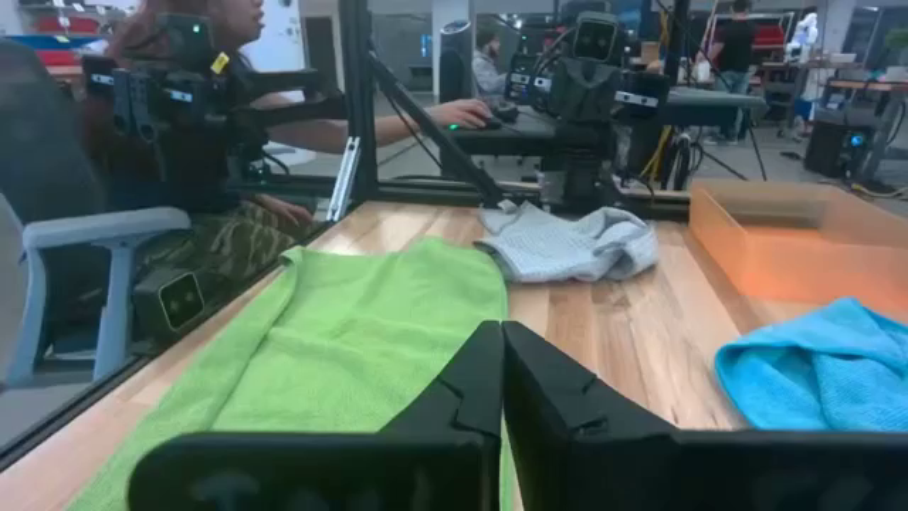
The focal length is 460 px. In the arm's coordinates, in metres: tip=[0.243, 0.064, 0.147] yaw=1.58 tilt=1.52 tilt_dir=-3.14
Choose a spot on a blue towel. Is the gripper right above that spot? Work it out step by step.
Blue towel: at (812, 371)
Spot straight below the gripper: below the picture
Error right in the picture ≈ 0.265 m
Error up in the picture ≈ 0.188 m
Picture right, in the arm's axes = (cos(yaw), sin(yaw)) = (cos(1.58), sin(1.58)) = (-0.009, 1.000)
Picture up, in the arm's axes = (-sin(yaw), cos(yaw)) = (-1.000, -0.009)
Move = error right × picture right + error up × picture up = 0.265 × (-0.009, 1.000) + 0.188 × (-1.000, -0.009) = (-0.190, 0.263) m
New position = tip + move = (0.243, 0.064) + (-0.190, 0.263) = (0.053, 0.327) m
Length of the move = √((-0.190)² + 0.263²) = 0.324 m
Lined up (within 0.02 m)? 0.324 ≥ 0.02, so no
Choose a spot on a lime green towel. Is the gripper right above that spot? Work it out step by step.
Lime green towel: at (358, 318)
Spot straight below the gripper: below the picture
Error right in the picture ≈ -0.098 m
Error up in the picture ≈ 0.283 m
Picture right, in the arm's axes = (cos(yaw), sin(yaw)) = (cos(1.58), sin(1.58)) = (-0.009, 1.000)
Picture up, in the arm's axes = (-sin(yaw), cos(yaw)) = (-1.000, -0.009)
Move = error right × picture right + error up × picture up = -0.098 × (-0.009, 1.000) + 0.283 × (-1.000, -0.009) = (-0.282, -0.101) m
New position = tip + move = (0.243, 0.064) + (-0.282, -0.101) = (-0.039, -0.037) m
Length of the move = √((-0.282)² + (-0.101)²) = 0.300 m
Lined up (within 0.02 m)? 0.300 ≥ 0.02, so no
